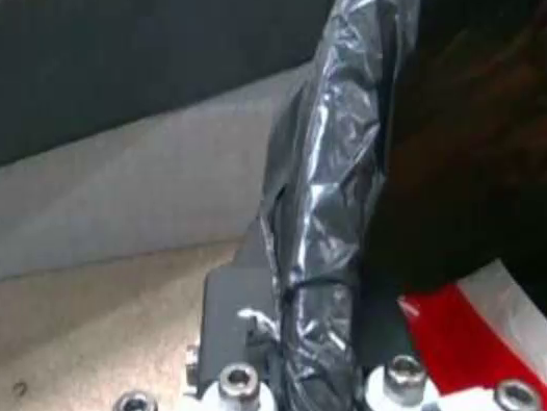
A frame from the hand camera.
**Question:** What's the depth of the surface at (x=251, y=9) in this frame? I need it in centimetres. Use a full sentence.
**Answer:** The z-distance from the camera to the surface at (x=251, y=9) is 51.9 centimeters.

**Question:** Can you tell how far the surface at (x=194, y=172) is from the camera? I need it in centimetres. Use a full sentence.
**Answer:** The surface at (x=194, y=172) sits 56.4 centimeters from the camera.

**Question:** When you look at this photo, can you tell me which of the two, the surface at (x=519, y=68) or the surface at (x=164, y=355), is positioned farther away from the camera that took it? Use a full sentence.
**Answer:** Between the surface at (x=519, y=68) and the surface at (x=164, y=355), the more distant from the lens is the surface at (x=164, y=355).

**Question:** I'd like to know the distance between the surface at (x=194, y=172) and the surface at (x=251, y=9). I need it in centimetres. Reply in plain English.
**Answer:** Straight-line distance, the surface at (x=194, y=172) to the surface at (x=251, y=9): 14.2 centimeters.

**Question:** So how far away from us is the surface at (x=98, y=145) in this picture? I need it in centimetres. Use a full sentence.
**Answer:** The surface at (x=98, y=145) appears at a camera distance of 50.4 centimeters.

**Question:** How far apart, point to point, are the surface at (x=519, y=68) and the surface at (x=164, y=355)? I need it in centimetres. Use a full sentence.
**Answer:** Measured in 3D, the distance from the surface at (x=519, y=68) to the surface at (x=164, y=355) is 41.2 centimeters.

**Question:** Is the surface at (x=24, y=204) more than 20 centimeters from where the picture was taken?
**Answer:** yes

